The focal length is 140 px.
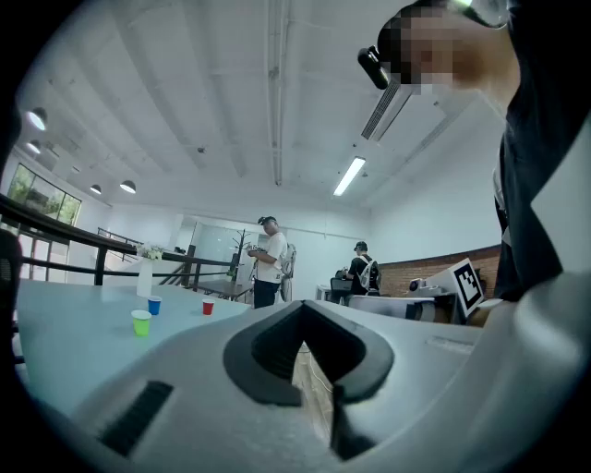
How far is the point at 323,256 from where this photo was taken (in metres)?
3.750

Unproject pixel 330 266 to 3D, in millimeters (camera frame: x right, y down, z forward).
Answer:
(803, 902, 3712)

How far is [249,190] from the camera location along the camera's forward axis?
385.4 cm

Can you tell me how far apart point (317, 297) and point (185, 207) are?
466.9 cm

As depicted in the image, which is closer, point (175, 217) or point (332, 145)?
point (332, 145)

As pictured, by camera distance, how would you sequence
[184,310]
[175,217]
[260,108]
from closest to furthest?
[184,310]
[260,108]
[175,217]

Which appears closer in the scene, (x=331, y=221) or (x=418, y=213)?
(x=418, y=213)

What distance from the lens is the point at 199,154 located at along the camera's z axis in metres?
3.034

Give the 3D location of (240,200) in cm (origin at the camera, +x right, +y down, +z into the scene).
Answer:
(-172.9, -94.1, 376.4)

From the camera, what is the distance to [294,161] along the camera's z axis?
3.138 metres

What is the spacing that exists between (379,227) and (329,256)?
163.8 centimetres

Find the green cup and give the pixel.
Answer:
(141, 322)

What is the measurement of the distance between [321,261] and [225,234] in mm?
3802

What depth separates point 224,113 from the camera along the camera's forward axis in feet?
6.521

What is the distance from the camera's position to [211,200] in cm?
365.8

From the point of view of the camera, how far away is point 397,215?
298.9 cm

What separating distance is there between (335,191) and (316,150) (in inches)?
39.75

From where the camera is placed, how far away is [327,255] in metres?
3.768
